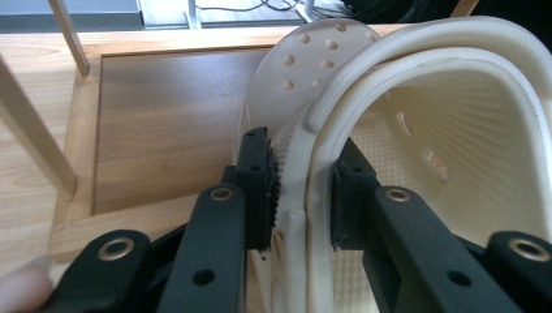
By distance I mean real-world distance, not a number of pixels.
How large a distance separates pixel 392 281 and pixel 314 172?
0.035 metres

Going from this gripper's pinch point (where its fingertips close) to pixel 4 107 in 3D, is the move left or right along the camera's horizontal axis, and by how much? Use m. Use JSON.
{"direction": "left", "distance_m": 0.129}

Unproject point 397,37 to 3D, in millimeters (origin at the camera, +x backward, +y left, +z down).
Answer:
(-87, -38, -37)

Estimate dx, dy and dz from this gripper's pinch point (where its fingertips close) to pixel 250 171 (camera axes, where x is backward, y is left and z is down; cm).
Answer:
(2.5, 1.2, 0.9)

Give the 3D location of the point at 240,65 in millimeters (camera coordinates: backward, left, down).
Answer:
(-306, 39, -98)

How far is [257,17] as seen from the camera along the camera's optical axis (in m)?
1.748

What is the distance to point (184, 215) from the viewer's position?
0.182 meters

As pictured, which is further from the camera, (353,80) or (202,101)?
(202,101)

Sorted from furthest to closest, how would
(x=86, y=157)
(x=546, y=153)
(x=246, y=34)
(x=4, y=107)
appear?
(x=246, y=34) → (x=86, y=157) → (x=4, y=107) → (x=546, y=153)

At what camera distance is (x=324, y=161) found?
8.6 cm

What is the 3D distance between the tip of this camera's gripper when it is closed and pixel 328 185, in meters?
0.028

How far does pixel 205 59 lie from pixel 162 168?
0.151 metres

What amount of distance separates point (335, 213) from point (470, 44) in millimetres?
70

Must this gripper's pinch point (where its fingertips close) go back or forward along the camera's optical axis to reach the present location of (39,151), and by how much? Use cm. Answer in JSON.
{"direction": "forward", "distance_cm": 4.3}

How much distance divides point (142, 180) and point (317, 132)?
157mm

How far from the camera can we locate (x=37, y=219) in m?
0.175

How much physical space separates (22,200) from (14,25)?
1637 millimetres

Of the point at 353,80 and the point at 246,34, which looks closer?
the point at 353,80

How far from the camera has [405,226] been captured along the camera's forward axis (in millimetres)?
64

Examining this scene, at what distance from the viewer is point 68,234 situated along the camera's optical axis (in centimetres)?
16.4

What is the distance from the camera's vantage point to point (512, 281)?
0.187ft

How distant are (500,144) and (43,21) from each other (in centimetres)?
180.4

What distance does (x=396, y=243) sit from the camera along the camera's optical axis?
0.061 metres

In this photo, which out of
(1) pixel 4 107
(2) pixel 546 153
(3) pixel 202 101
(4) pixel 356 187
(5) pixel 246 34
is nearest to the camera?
(4) pixel 356 187

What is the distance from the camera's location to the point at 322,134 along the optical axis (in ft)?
0.286

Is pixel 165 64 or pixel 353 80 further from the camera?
pixel 165 64

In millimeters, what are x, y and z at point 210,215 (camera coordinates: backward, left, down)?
(-67, 16, 14)
